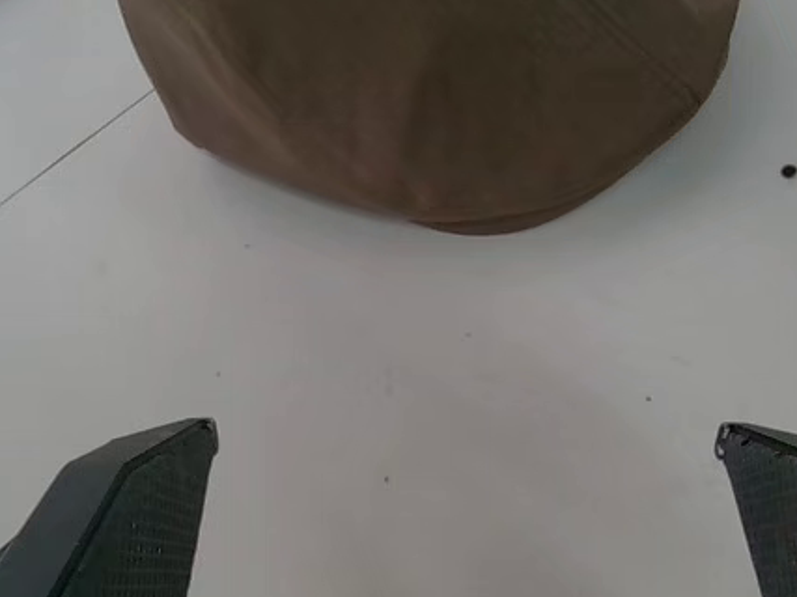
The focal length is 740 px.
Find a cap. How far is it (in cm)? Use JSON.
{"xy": [437, 71], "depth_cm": 22.4}
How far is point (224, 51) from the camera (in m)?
0.240
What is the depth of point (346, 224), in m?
0.267
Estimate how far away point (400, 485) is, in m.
0.210
